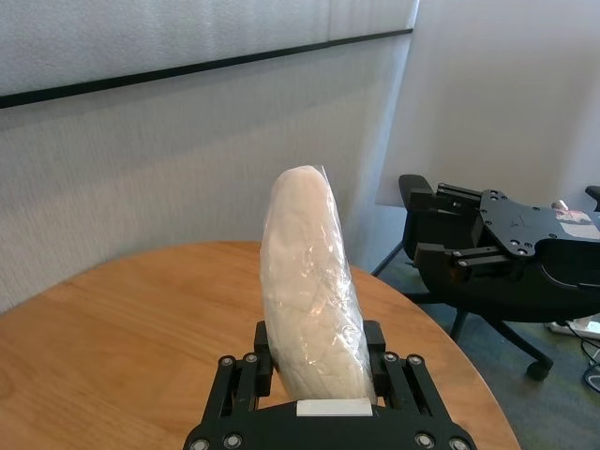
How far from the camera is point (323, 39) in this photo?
744 mm

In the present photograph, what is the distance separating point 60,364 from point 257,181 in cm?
48.0

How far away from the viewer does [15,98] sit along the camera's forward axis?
36.5 cm

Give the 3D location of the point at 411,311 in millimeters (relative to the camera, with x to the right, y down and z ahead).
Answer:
(146, 105, 463)

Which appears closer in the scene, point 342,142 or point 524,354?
point 342,142

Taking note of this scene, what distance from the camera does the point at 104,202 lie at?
51.1 cm

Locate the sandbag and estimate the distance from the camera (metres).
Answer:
(309,292), 0.153 metres

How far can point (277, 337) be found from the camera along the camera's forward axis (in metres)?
0.148

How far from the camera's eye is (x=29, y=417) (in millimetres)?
345

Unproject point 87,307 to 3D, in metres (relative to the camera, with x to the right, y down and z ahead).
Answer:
(-0.263, 0.100, 0.462)

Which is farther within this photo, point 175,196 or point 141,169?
point 175,196

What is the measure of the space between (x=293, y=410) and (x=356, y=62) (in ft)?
3.068

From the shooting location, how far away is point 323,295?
152mm

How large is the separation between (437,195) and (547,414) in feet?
4.083

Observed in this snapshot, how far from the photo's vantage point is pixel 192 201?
64.1 cm

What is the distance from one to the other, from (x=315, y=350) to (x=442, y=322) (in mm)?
1488

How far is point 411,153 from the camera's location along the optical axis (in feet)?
3.799

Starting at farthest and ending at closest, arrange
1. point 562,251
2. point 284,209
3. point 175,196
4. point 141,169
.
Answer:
1. point 175,196
2. point 141,169
3. point 562,251
4. point 284,209

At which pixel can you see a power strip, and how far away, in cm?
[581, 330], 143.3 cm
